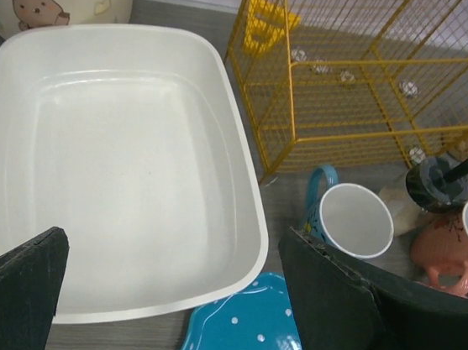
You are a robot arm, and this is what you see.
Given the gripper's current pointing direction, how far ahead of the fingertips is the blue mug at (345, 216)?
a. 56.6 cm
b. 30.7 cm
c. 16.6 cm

c

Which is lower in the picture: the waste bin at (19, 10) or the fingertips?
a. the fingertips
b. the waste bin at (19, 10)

a

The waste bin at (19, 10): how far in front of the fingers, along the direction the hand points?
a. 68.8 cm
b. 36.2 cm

b

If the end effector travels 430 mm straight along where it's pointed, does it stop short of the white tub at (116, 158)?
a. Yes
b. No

b

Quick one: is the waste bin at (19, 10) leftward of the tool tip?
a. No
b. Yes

b

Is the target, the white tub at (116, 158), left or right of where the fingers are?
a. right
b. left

b

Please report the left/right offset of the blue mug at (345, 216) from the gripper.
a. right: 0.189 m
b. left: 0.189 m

a

